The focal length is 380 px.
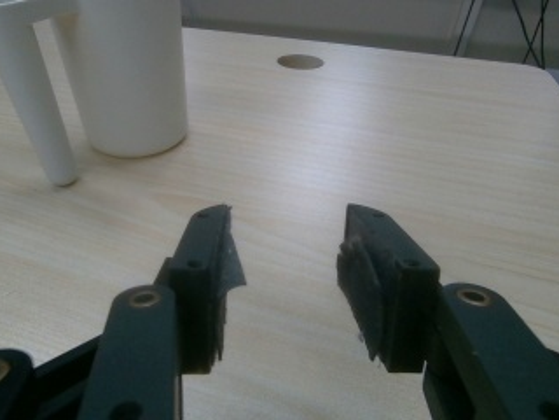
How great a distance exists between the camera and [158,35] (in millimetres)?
203

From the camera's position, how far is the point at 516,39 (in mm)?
1264

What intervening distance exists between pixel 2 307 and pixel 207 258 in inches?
5.25

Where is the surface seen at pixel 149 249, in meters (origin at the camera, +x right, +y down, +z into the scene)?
(-0.064, 0.019, 0.183)

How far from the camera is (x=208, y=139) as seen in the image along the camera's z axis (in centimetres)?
26.8

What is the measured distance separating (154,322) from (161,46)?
0.622 ft

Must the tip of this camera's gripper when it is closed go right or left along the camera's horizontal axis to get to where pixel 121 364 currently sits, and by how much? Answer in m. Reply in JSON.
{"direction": "left", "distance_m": 0.023}

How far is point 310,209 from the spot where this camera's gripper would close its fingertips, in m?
0.104

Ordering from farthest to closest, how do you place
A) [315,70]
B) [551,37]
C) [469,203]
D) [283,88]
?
[551,37], [315,70], [283,88], [469,203]

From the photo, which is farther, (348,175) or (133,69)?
(348,175)

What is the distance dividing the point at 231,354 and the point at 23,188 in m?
0.165

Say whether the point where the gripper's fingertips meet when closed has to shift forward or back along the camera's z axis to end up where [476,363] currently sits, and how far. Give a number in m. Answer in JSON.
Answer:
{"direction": "back", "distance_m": 0.056}

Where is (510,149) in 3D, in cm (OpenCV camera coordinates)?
(16.4, -4.3, 28.0)

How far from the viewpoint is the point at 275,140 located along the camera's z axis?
0.891 feet

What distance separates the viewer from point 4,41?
6.23 inches

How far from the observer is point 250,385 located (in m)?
0.136

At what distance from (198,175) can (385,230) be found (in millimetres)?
166

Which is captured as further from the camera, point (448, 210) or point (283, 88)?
point (283, 88)

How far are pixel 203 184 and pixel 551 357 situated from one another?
0.193 m

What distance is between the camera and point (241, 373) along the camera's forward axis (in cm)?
13.9

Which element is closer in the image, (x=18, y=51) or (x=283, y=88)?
(x=18, y=51)

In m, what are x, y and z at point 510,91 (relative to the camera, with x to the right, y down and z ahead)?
(0.214, -0.110, 0.366)

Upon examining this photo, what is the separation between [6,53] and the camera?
162mm

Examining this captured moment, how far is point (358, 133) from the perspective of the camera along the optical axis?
0.286m

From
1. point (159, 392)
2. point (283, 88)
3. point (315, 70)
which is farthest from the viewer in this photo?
point (315, 70)

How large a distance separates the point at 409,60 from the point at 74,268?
39.5 cm

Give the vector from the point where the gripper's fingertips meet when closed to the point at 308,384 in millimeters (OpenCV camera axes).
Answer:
(9, 56, 25)
